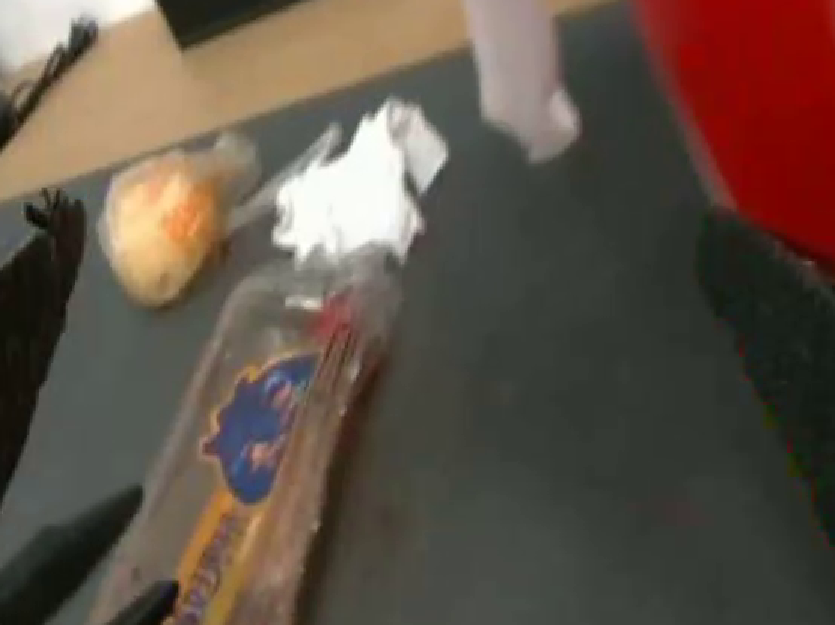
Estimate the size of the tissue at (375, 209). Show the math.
Real span ≈ 7.4 cm
Opposite edges: (331, 156), (409, 249)
Apparent span = sqrt((409 - 331)^2 + (249 - 156)^2) = 121 px
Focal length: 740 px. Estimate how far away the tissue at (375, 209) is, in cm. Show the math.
Depth = focal length * real span / apparent span = 740 * 7.4 / 121 = 45.3 cm
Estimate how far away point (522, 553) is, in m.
0.286
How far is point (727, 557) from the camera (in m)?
0.252
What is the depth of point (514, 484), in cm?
30.4
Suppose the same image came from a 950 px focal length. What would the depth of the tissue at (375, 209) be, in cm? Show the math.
Depth = focal length * real span / apparent span = 950 * 7.4 / 121 = 58.1 cm
